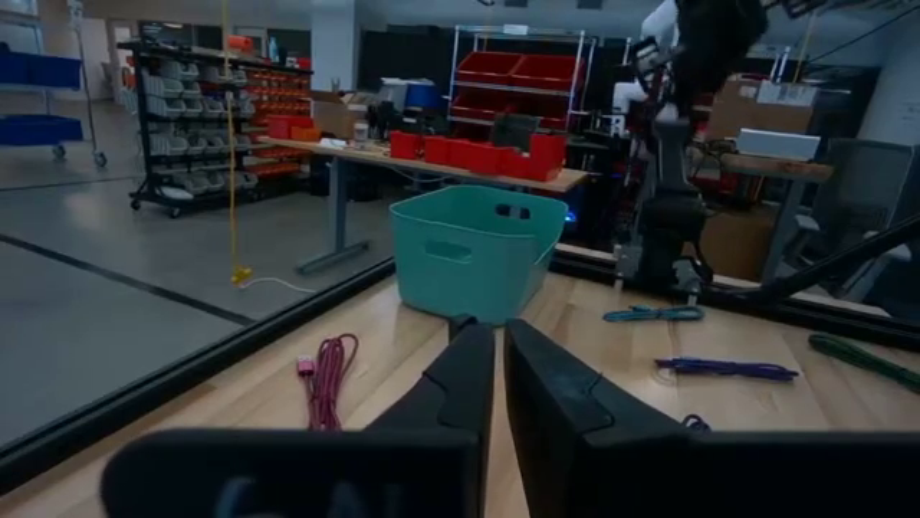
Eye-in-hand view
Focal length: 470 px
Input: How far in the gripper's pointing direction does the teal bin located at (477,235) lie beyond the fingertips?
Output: 0.384 metres
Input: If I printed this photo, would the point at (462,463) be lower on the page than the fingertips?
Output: yes
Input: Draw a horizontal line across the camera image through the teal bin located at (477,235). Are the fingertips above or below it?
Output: below
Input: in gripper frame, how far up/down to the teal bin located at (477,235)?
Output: 0.087 metres down
